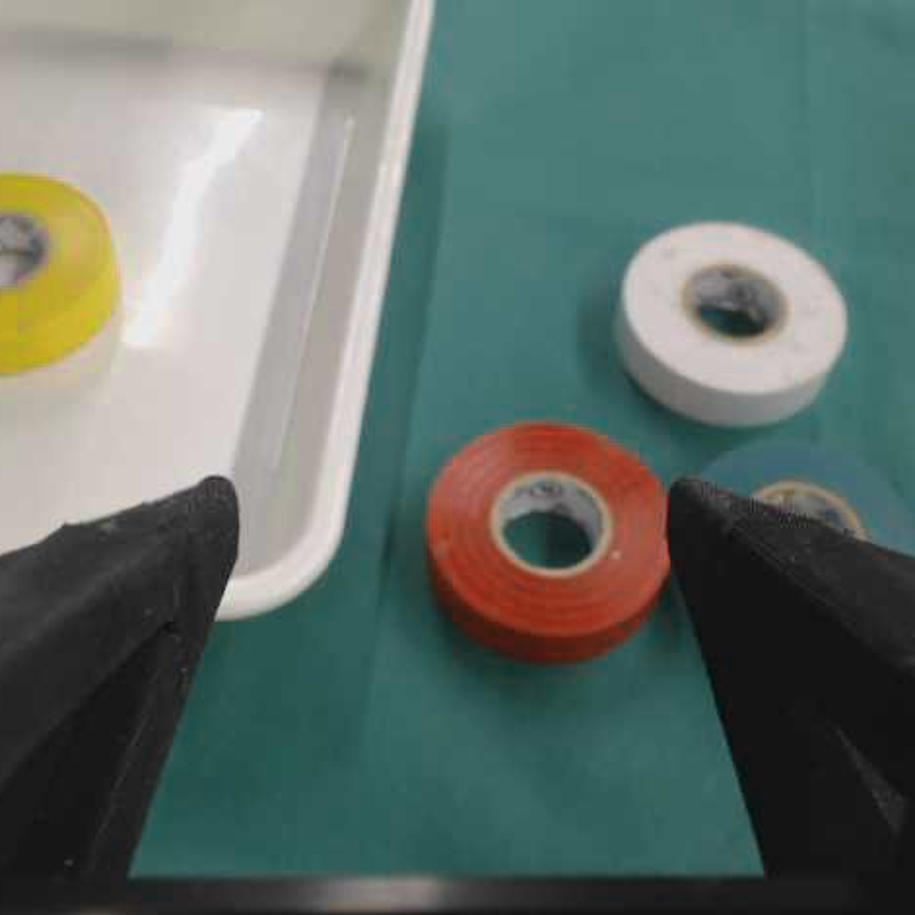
I'd like to know the width of the white tape roll at <731, 329>.
Around 7.4 centimetres
How far is the white tape roll at <731, 329> from where the picture was taken?
Around 43.6 centimetres
